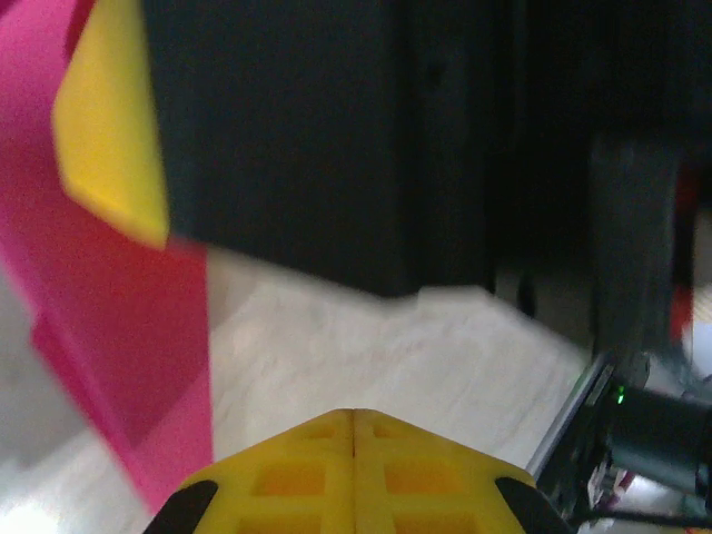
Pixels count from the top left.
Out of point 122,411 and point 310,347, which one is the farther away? Point 310,347.
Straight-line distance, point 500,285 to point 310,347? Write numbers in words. Three inches.
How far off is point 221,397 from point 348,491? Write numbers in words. Three inches.
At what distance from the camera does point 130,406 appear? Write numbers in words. Four inches.
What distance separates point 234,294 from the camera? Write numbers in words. Five inches.
